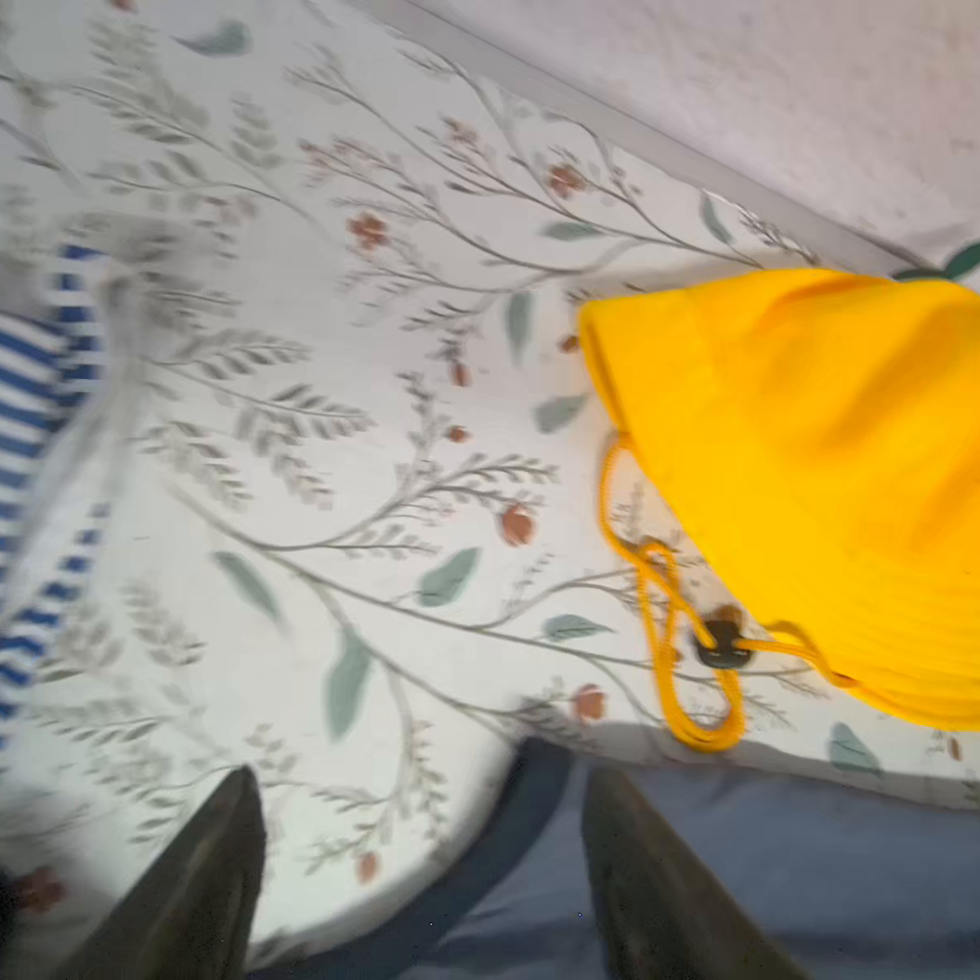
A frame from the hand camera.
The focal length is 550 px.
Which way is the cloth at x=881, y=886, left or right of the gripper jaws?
right
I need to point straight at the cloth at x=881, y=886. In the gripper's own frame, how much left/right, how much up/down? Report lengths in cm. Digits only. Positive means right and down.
19.1, 15.7
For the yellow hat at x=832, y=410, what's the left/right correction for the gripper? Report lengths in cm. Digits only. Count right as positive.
16.5
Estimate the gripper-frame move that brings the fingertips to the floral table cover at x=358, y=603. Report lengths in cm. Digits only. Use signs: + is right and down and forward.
-2.6, 4.1, 10.4
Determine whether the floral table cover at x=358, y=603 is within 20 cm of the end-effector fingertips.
Yes
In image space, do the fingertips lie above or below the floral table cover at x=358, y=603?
Below
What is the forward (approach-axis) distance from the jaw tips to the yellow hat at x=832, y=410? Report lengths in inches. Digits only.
5.9
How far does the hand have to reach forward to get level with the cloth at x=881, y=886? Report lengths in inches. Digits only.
2.9
